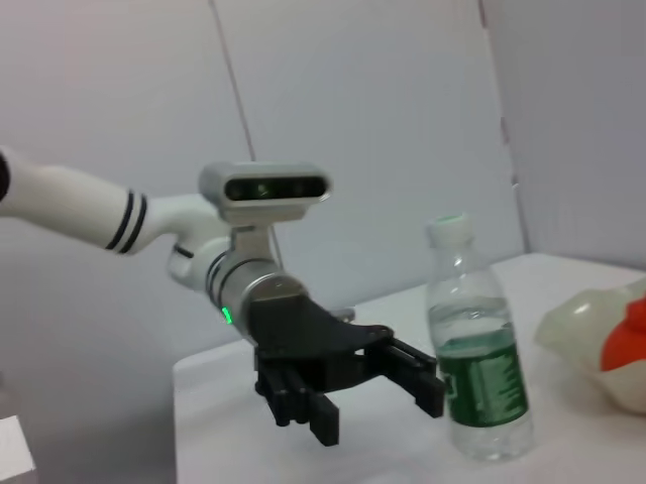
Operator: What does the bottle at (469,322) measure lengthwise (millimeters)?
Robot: Approximately 175 mm
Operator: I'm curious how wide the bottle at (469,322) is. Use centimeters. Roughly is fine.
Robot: Approximately 6 cm
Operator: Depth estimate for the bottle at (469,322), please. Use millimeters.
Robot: Approximately 426 mm
